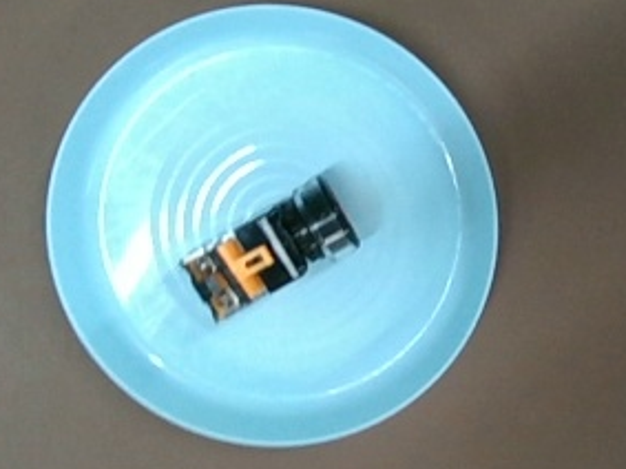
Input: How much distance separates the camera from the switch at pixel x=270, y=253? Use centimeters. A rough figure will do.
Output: 35 cm
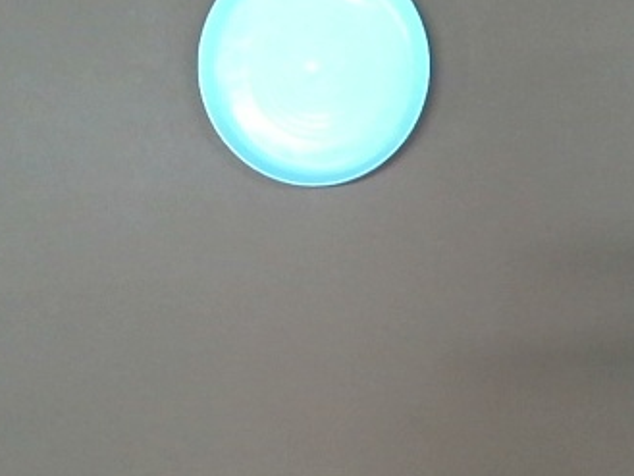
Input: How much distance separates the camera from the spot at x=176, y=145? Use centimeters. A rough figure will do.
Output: 65 cm
